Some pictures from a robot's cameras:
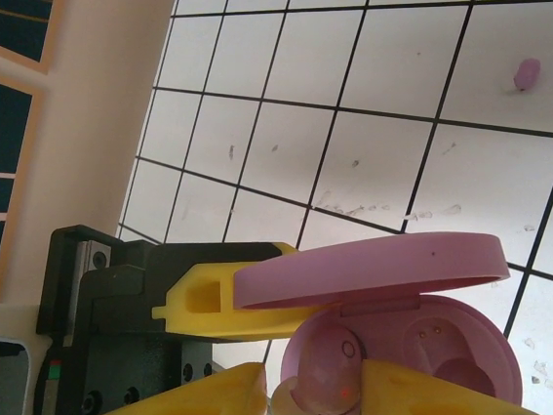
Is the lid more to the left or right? right
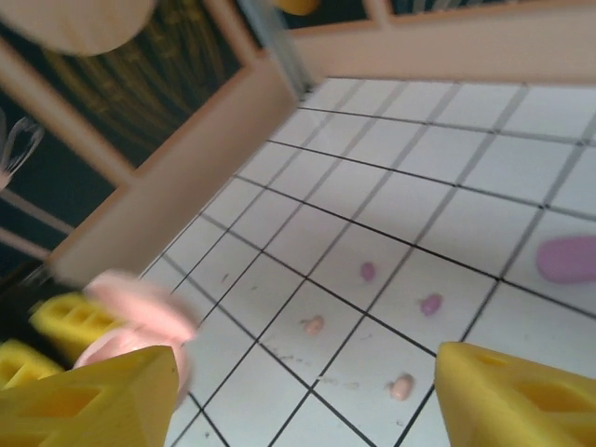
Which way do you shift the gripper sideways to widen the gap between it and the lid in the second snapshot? right
